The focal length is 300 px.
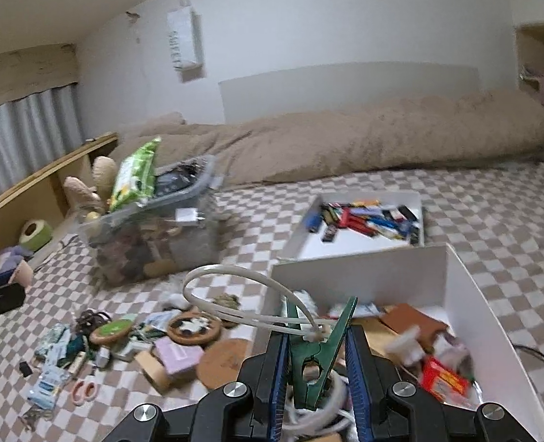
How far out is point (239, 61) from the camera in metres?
1.195

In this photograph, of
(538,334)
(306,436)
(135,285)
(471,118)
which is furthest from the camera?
(471,118)

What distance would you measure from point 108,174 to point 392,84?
1.114 m

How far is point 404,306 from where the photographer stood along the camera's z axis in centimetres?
38.2

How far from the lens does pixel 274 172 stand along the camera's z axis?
3.434 feet

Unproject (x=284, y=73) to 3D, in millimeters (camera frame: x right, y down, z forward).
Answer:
(33, -641, 1188)

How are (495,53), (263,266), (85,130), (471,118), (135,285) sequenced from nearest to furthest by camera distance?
(263,266), (135,285), (471,118), (495,53), (85,130)

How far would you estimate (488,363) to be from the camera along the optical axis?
9.32 inches

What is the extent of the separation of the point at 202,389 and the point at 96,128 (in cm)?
159.7

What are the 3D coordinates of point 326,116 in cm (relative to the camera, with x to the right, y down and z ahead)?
(19.3, -40.0, 107.0)

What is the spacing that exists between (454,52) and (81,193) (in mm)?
1447

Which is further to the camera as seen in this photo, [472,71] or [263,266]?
[472,71]

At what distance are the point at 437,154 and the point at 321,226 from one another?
19.25 inches

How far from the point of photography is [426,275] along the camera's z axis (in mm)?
394

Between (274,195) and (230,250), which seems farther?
(274,195)

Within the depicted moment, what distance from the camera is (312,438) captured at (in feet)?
0.780

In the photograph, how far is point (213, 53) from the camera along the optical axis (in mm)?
1193

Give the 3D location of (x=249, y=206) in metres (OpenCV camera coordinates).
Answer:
(-0.071, -0.046, 0.939)

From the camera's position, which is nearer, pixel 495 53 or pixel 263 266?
pixel 263 266

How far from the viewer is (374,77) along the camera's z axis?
112.2 cm

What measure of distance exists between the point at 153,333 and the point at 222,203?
58.9cm

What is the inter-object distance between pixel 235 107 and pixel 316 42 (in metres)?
0.459

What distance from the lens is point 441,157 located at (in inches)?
33.50
